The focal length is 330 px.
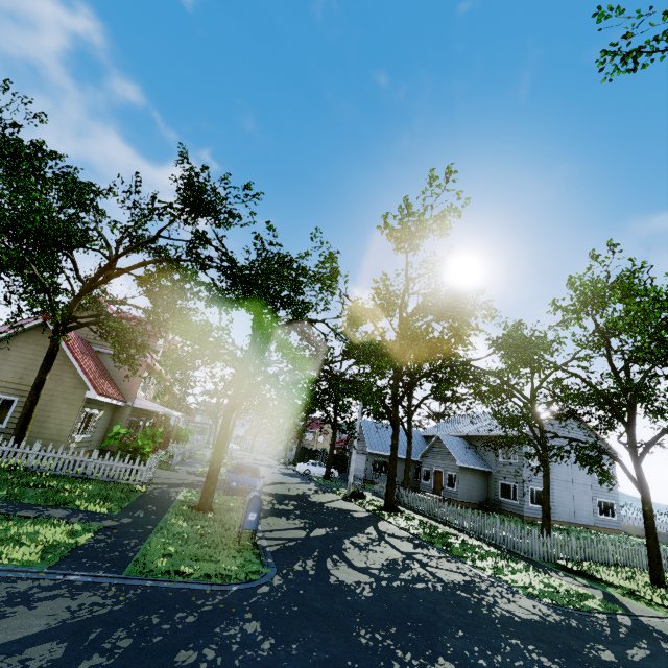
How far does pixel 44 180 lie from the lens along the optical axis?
2553cm

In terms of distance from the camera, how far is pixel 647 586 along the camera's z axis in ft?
39.8

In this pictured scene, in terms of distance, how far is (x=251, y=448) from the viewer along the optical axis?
217 feet

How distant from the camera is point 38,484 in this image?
10711 millimetres

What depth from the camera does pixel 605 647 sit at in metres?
6.78

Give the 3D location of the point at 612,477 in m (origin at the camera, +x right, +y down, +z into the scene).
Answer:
(10.27, 5.30, 12.34)

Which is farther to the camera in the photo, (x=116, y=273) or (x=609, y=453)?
(x=116, y=273)

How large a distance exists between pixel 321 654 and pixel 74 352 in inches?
726

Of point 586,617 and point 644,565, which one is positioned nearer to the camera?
point 586,617

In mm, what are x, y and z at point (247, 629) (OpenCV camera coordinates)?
(-1335, 4589, 5180)

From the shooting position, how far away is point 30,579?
554 cm

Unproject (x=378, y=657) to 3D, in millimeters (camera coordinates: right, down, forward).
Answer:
(674, 4908, 5074)

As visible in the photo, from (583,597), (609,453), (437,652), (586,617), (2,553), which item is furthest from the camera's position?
(609,453)

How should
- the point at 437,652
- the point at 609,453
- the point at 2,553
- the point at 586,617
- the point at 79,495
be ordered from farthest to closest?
the point at 609,453 → the point at 79,495 → the point at 586,617 → the point at 2,553 → the point at 437,652

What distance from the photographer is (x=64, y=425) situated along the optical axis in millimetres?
16281

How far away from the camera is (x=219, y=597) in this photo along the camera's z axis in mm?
6039

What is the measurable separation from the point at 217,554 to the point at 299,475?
27.7m

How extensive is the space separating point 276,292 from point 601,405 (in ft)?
58.1

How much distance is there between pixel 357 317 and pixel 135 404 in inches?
629

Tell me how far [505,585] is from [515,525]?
1473 centimetres

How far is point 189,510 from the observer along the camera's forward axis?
457 inches

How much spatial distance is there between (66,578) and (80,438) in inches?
574

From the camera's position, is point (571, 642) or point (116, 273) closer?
point (571, 642)
